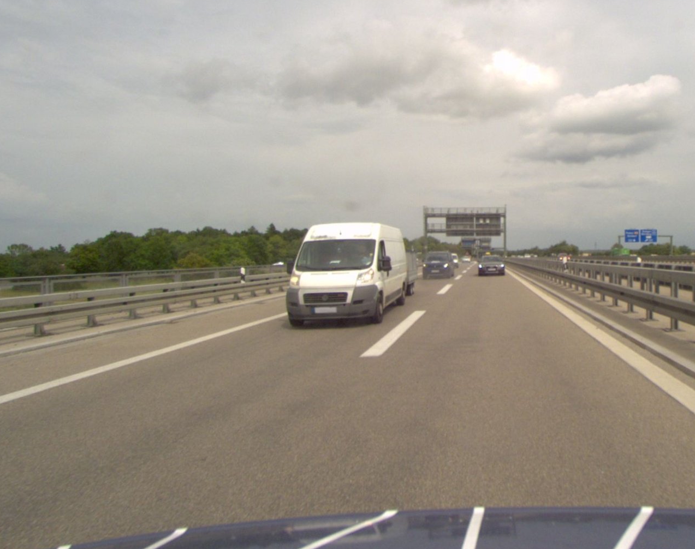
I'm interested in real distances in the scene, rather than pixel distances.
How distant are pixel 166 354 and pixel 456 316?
21.3 ft

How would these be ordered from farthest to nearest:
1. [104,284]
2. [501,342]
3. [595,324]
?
[104,284] → [595,324] → [501,342]

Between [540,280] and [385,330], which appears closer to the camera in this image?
[385,330]

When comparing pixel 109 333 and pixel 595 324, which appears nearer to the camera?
pixel 595 324

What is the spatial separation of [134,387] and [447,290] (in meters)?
16.1

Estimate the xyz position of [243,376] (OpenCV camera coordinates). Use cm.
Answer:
(-134, 145, 783)

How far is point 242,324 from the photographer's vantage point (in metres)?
13.9

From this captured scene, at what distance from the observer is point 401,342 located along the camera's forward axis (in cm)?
956

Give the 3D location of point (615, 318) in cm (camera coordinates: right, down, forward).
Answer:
(613, 104, 1030)

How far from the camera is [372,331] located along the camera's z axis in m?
11.2

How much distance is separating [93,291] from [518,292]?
1406 centimetres

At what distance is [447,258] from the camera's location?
3179 centimetres

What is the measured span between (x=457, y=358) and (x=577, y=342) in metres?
2.48

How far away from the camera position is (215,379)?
7835 mm

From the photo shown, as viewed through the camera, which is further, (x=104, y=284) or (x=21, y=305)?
(x=104, y=284)

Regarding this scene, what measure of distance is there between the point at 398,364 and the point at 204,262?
71840 millimetres

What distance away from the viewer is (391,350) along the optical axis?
8.89 meters

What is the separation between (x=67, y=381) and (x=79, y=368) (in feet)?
3.49

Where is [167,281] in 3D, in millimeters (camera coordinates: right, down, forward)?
(-5223, 204, 17586)

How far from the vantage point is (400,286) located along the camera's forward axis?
47.8 ft

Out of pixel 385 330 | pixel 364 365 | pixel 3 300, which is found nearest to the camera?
pixel 364 365

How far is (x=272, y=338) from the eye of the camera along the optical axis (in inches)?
438

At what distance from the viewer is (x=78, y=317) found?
1256 centimetres
